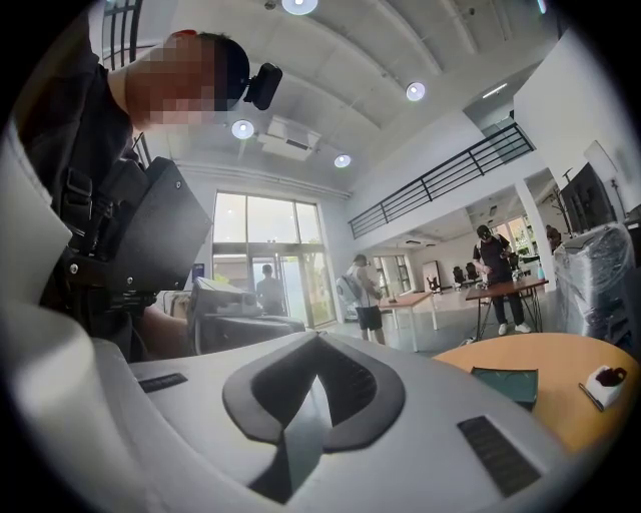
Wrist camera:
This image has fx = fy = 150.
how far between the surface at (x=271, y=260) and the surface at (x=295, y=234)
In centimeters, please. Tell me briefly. About 129 cm.
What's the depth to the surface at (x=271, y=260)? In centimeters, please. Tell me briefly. Roughly 461 cm from the viewpoint.
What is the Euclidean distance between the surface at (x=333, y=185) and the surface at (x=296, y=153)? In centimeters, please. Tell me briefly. Looks like 222 cm.
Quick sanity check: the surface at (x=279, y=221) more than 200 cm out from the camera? Yes
